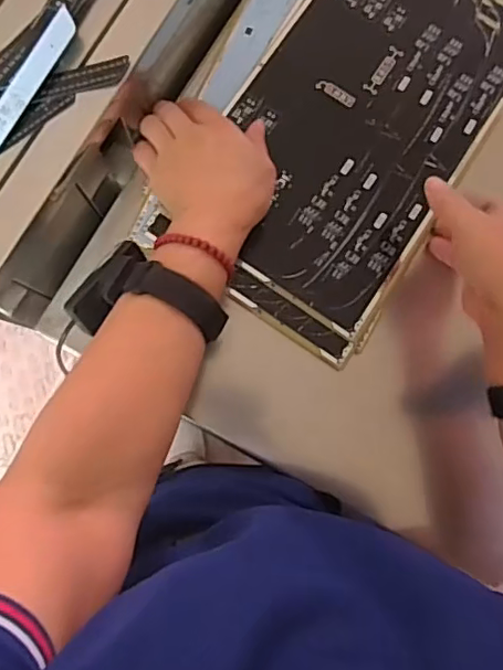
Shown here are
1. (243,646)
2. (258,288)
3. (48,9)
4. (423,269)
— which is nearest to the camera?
(243,646)

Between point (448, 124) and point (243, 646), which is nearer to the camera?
point (243, 646)

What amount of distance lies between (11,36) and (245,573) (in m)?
0.381

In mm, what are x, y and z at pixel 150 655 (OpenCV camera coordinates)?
(-36, 112, 231)

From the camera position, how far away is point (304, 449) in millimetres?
1176

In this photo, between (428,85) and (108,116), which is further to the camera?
(428,85)

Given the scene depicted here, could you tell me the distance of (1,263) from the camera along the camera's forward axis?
1.330ft

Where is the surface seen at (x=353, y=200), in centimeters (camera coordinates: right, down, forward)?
(8.5, -11.6, 50.8)

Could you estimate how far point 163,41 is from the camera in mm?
448

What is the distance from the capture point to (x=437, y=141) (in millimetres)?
519

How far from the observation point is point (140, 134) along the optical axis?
47.1 centimetres

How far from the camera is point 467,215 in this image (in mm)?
411

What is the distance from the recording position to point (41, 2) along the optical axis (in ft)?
1.357

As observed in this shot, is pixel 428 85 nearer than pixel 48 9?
No

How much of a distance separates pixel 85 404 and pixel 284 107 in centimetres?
31.1

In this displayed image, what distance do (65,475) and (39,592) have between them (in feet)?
0.214

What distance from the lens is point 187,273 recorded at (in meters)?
0.406

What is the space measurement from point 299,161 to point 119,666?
1.302ft

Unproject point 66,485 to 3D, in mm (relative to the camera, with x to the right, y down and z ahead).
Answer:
(-98, 77, 335)

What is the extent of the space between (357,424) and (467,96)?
71.9cm

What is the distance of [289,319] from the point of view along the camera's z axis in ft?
1.638

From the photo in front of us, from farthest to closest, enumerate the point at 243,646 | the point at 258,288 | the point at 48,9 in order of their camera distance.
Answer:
the point at 258,288
the point at 48,9
the point at 243,646

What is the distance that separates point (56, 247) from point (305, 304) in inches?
8.23
